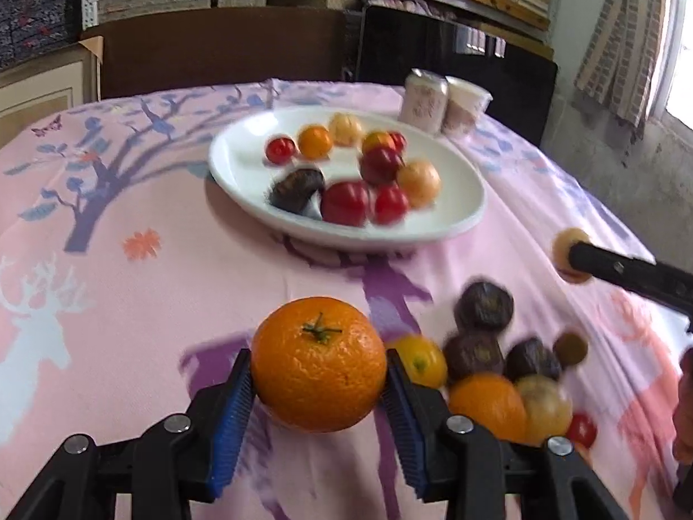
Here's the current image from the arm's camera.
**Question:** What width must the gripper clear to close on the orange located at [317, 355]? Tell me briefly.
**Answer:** Looks like 0.042 m.

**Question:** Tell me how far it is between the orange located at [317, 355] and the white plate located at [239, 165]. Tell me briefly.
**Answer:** Roughly 0.252 m.

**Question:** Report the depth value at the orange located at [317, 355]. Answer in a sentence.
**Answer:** The camera is 0.098 m from the orange located at [317, 355].

